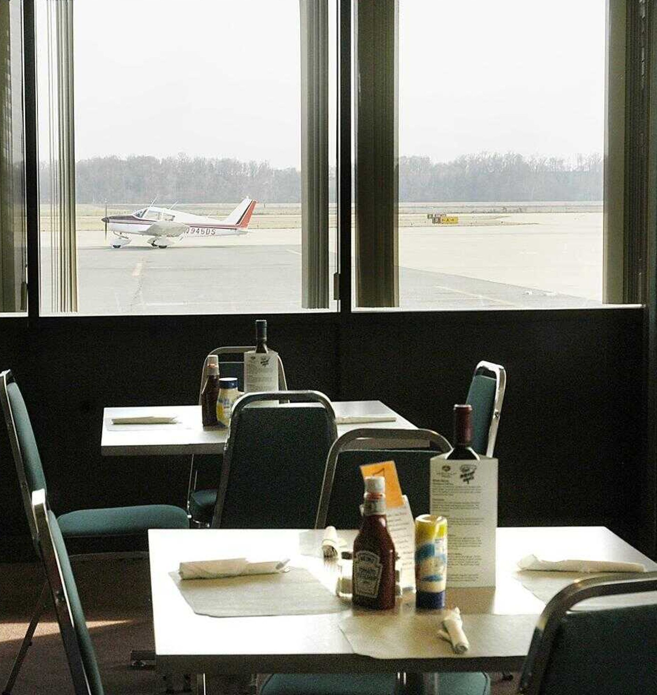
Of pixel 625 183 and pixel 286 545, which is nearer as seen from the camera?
pixel 286 545

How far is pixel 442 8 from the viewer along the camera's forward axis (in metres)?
5.42

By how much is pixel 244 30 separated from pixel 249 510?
2800 millimetres

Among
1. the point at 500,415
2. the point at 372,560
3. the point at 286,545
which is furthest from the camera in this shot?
the point at 500,415

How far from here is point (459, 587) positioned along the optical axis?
202 cm

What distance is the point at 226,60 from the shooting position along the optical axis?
17.6 ft

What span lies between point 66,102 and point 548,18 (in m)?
2.28

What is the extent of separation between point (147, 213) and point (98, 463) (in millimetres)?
1186

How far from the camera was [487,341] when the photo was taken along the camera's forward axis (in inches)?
215

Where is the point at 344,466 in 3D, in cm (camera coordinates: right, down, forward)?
(4, 28, 271)

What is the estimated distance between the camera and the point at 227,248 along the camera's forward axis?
5415mm

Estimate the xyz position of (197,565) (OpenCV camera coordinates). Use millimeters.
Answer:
(-233, 387, 2056)

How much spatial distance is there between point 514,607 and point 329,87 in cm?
388

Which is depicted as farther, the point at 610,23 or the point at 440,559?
the point at 610,23

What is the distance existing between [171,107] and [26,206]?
0.80 m

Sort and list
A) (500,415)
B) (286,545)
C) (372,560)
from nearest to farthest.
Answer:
(372,560)
(286,545)
(500,415)

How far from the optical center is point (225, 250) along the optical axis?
5.42 m

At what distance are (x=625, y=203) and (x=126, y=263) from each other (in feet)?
7.75

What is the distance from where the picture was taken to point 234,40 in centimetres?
537

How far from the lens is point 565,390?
18.1 feet

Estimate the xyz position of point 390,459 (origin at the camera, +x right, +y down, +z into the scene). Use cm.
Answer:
(14, 26, 267)

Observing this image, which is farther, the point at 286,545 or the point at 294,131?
the point at 294,131

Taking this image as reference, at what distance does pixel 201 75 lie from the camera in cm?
536
